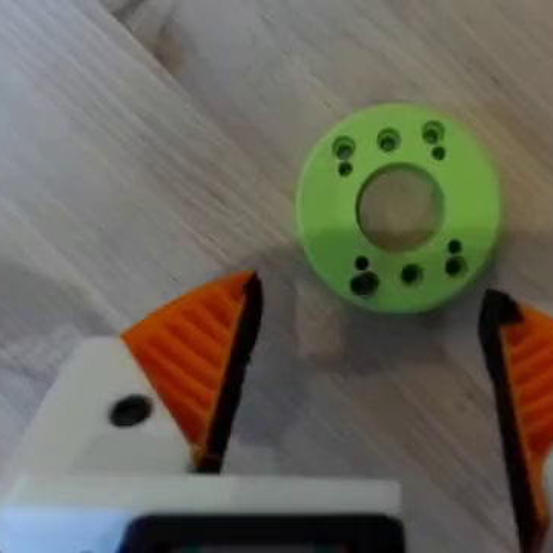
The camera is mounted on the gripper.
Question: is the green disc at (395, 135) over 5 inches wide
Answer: No.

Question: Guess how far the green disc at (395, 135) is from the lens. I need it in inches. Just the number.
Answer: 9.4

